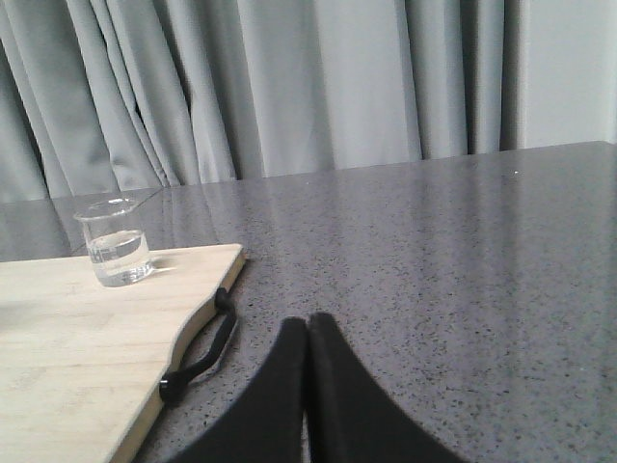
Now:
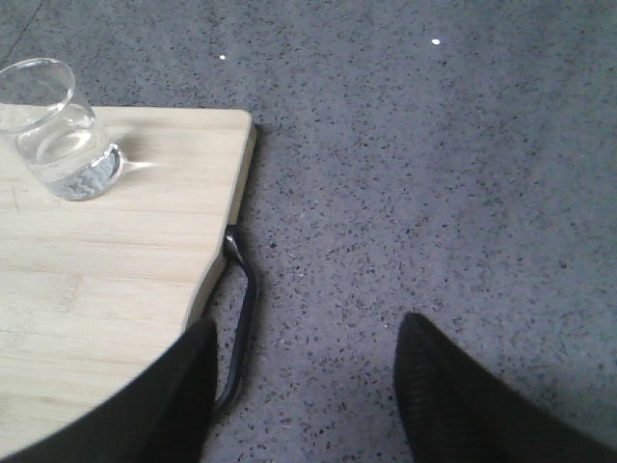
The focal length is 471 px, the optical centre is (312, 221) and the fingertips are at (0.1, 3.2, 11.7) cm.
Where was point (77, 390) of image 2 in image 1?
[100, 359]
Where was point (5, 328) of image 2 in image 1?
[53, 340]
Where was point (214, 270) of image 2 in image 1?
[207, 309]
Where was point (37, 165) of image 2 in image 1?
[99, 263]
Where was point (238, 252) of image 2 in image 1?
[225, 302]
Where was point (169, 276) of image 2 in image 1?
[174, 308]
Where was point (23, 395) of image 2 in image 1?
[59, 365]
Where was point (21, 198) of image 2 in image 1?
[78, 289]
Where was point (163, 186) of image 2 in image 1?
[177, 275]
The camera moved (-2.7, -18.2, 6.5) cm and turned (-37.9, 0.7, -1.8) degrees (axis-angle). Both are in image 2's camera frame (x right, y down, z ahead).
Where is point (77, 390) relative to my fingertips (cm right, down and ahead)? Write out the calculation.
Same point in image 1: (100, 359)
Lens distortion: small
Without the rotation = (100, 359) rotated by (37.9, -0.7, 1.8) degrees = (86, 27)
Parallax in y = 27 − 390 = -363 px
Pixels from centre = 27 − 221 = -194 px
Depth = (focal length × move down − pixels from centre × move ahead) / parallax = (471 × (-18.2) − (-194) × 6.5) / (-363) = (-8572.2 − (-1261)) / (-363) = -7311.2 / (-363) = 20.1 cm
Right of the camera ≈ -9.9 cm
Down from the camera ≈ 7.1 cm
From the fingertips = (right, down, depth) − fingertips = (-9.9, 7.1, 20.1) − (0.1, 3.2, 11.7) = (-10.0, 3.9, 8.4) cm
Would the fingertips close on that exact spot? no
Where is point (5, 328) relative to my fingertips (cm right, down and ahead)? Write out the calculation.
Same point in image 1: (53, 340)
Lens distortion: small
Without the rotation = (53, 340) rotated by (37.9, -0.7, 1.8) degrees = (29, 4)
Parallax in y = 4 − 328 = -324 px
Pixels from centre = 4 − 221 = -217 px
Depth = (focal length × move down − pixels from centre × move ahead) / parallax = (471 × (-18.2) − (-217) × 6.5) / (-324) = (-8572.2 − (-1410.5)) / (-324) = -7161.7 / (-324) = 22.1 cm
Right of the camera ≈ -14.2 cm
Down from the camera ≈ 5.0 cm
From the fingertips = (right, down, depth) − fingertips = (-14.2, 5.0, 22.1) − (0.1, 3.2, 11.7) = (-14.3, 1.8, 10.4) cm
Would the fingertips close on that exact spot? no
